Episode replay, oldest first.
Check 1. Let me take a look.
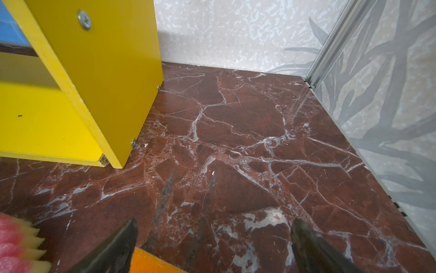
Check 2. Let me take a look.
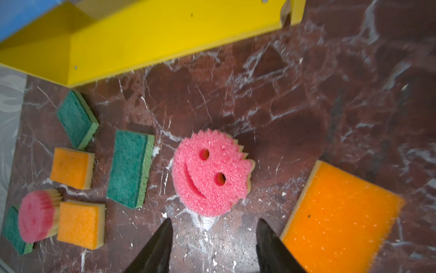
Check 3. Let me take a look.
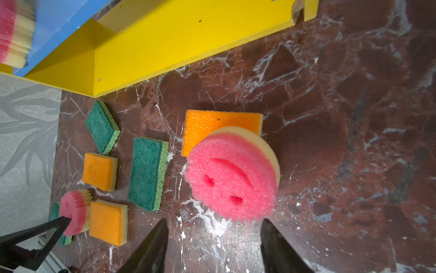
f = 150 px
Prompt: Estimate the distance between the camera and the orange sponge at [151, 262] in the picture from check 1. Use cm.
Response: 12.6 cm.

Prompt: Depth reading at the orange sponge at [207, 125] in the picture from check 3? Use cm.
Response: 22.2 cm.

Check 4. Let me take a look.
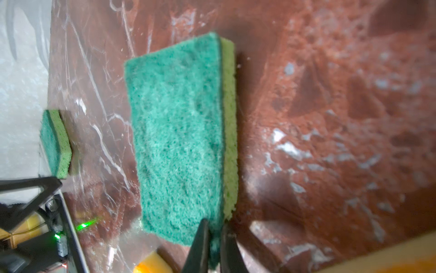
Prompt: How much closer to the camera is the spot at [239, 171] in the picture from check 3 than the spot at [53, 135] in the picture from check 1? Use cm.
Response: 4.6 cm.

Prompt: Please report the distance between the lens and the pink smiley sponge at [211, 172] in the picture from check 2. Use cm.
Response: 19.0 cm.

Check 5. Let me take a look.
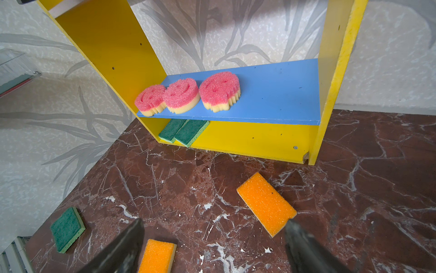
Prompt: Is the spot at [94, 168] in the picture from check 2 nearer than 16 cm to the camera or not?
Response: No.

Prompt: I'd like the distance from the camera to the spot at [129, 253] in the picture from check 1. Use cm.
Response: 8.5 cm.

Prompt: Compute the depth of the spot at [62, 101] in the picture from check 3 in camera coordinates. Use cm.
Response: 54.5 cm.

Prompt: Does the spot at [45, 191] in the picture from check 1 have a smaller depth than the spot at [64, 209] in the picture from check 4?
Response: Yes.

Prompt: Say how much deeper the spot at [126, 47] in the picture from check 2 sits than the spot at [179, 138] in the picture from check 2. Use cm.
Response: 4.9 cm.

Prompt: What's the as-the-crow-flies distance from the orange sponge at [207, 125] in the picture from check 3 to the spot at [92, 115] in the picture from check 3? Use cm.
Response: 34.6 cm.

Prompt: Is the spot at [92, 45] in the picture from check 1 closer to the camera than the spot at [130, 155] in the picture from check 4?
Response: Yes.

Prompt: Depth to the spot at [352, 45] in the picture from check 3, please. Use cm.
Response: 16.4 cm.

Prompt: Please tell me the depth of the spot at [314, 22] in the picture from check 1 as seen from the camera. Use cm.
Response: 36.2 cm.

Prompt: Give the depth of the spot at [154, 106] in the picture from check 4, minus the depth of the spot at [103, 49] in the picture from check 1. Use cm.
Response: -3.4 cm.

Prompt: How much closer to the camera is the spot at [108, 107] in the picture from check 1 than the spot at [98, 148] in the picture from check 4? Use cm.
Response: 5.8 cm.

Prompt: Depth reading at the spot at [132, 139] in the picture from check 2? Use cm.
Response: 26.4 cm.

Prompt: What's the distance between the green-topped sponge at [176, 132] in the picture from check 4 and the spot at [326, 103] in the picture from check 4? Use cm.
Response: 7.7 cm.

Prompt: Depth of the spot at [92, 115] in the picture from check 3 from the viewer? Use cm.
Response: 39.1 cm.

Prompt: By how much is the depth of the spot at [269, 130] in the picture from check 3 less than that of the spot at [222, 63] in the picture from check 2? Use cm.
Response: 3.7 cm.

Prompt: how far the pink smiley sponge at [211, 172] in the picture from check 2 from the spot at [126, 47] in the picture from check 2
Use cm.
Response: 28.9 cm.

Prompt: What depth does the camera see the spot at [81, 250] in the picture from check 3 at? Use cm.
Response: 41.7 cm.

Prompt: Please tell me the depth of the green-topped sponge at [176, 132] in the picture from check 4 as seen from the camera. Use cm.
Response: 9.4 cm.

